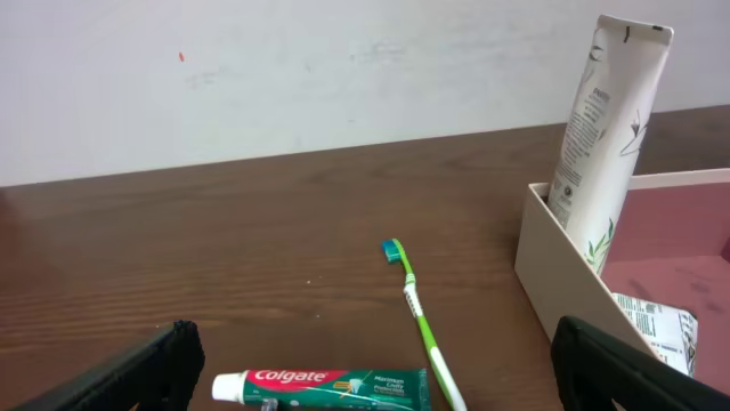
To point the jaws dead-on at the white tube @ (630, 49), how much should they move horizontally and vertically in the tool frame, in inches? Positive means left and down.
(-5.8, -2.4)
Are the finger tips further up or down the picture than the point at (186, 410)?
up
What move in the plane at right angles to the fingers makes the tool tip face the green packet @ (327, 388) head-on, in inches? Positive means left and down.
(1.0, 5.7)
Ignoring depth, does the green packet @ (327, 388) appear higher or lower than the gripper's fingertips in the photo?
lower
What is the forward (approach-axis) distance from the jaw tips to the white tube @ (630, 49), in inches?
6.0
